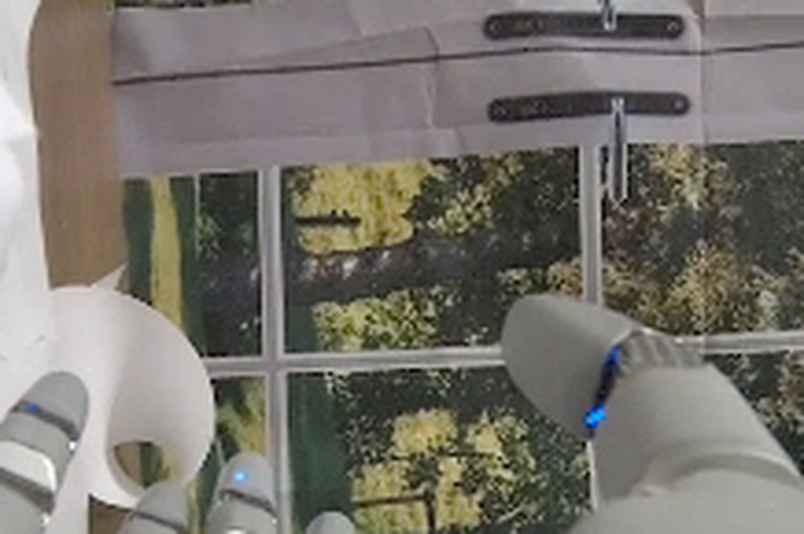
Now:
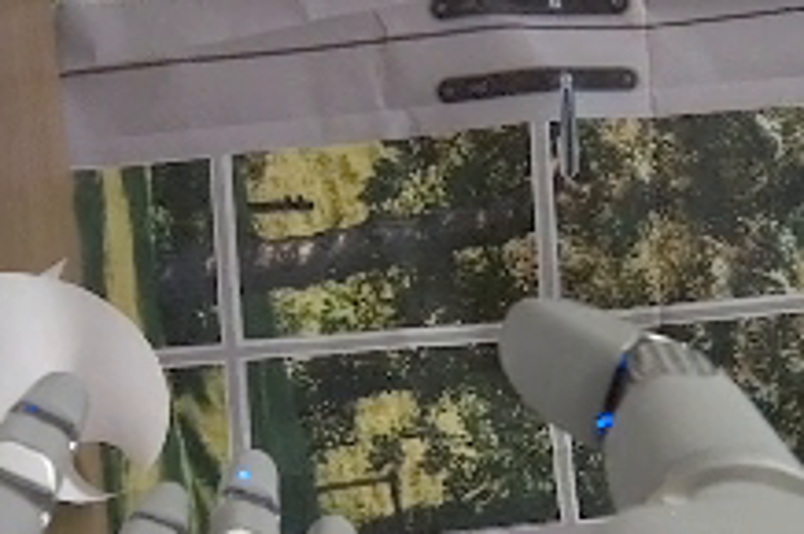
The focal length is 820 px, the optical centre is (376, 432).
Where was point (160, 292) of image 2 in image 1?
[204, 302]
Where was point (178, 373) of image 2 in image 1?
[220, 384]
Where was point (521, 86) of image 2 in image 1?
[572, 109]
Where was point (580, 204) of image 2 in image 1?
[628, 230]
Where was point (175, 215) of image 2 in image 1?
[222, 226]
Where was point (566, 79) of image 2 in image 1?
[617, 103]
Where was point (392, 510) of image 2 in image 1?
[427, 529]
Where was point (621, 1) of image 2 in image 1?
[676, 26]
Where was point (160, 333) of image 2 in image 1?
[203, 343]
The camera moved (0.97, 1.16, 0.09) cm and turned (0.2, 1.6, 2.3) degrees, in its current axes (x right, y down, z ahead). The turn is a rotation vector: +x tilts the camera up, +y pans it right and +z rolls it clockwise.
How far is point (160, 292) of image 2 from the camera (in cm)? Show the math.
Same point in image 1: (204, 302)
Lens distortion: small, but non-square pixels can throw off triangulation
Depth ≈ 50.8 cm
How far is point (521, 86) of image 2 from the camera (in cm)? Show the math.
Same point in image 1: (572, 109)
Lens distortion: small, but non-square pixels can throw off triangulation
Depth ≈ 51.2 cm
